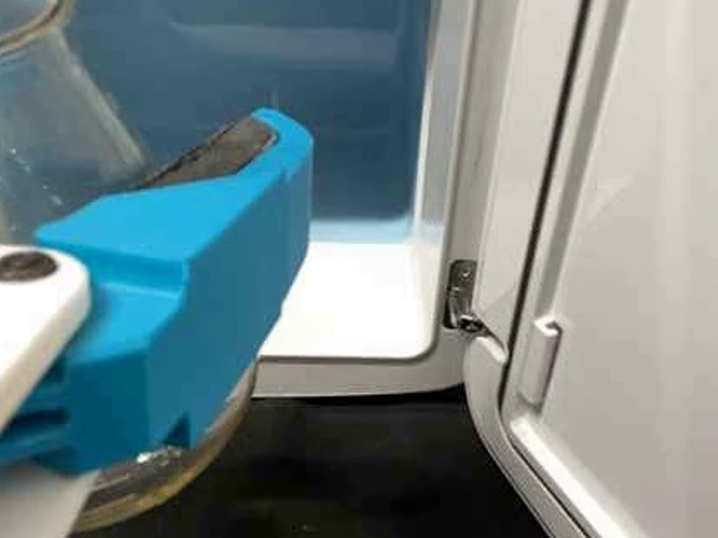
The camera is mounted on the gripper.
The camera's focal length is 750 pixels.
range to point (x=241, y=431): 32.0 centimeters
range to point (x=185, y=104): 47.0 centimeters
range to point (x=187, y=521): 28.7 centimeters
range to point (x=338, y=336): 32.8 centimeters
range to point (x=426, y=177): 33.6 centimeters
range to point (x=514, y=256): 25.3 centimeters
